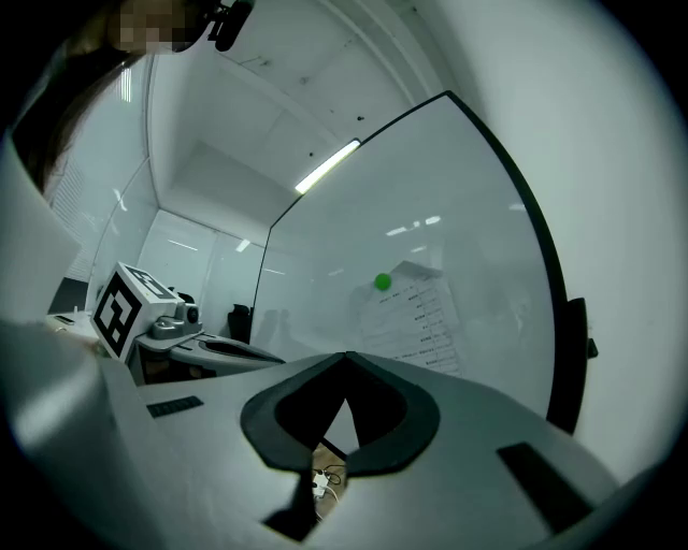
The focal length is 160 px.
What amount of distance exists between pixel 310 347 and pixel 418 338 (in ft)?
0.958

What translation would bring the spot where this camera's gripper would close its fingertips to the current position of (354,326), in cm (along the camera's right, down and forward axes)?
(2.5, 5.2, 20.8)

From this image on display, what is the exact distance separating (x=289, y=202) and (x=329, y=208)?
3375 mm

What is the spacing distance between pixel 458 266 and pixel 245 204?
349.2 cm

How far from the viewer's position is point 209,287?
2.164m

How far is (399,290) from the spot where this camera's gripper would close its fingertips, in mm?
188

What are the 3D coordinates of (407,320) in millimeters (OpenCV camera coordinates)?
(97, 74, 238)

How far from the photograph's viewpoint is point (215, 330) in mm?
2118

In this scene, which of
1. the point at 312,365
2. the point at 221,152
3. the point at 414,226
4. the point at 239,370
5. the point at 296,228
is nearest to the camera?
the point at 312,365

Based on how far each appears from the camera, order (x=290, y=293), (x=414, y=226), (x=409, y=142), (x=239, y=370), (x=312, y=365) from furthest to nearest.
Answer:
1. (x=290, y=293)
2. (x=409, y=142)
3. (x=414, y=226)
4. (x=239, y=370)
5. (x=312, y=365)

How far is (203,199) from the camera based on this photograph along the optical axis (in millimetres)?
2132

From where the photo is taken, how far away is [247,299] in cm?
257.6

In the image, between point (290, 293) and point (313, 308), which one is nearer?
point (313, 308)

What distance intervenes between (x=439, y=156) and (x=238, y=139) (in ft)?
10.728

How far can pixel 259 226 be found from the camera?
288.8cm

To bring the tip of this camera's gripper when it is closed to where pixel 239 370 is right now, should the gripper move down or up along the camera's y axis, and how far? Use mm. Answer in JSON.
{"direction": "down", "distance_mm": 27}

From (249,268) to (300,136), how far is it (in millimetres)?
2362

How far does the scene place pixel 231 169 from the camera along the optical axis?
242.2cm

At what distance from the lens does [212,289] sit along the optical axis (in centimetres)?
219.8

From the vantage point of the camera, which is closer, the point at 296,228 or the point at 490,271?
the point at 490,271

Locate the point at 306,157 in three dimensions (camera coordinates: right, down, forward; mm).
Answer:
(-662, -2001, 2406)

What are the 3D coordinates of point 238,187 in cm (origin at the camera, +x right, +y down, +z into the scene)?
(-204.5, -164.4, 255.2)

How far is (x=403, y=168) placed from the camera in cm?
32.6

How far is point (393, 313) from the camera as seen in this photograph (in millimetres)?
260

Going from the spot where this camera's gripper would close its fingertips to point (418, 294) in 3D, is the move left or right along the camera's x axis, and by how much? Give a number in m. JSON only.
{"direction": "right", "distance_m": 0.120}

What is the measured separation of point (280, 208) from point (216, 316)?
241.9cm

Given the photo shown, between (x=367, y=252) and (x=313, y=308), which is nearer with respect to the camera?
(x=367, y=252)
